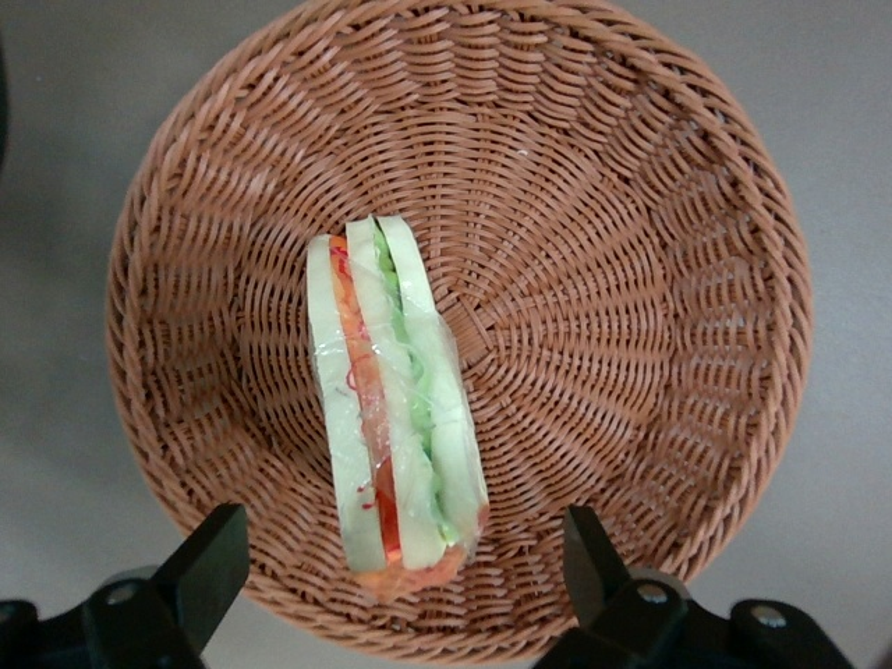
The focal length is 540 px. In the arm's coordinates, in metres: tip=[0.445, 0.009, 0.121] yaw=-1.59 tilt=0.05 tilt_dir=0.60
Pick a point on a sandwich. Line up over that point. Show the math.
Sandwich: at (396, 439)
Going straight down, the gripper lands at: (411, 507)
Gap right in the image ~ -0.005 m
Gap up in the image ~ 0.017 m
Image right, in the arm's axes = (cos(yaw), sin(yaw)) = (cos(-1.59), sin(-1.59)) = (-0.019, -1.000)
Image up, in the arm's axes = (-sin(yaw), cos(yaw)) = (1.000, -0.019)
Move = gap right * image right + gap up * image up = -0.005 * (-0.019, -1.000) + 0.017 * (1.000, -0.019) = (0.017, 0.005) m
Target = tip + move = (0.445, 0.009) + (0.017, 0.005) = (0.462, 0.014) m
Distance to move = sqrt(0.017**2 + 0.005**2) = 0.018 m
Lined up before moving (within 0.02 m)? 0.018 < 0.02, so yes
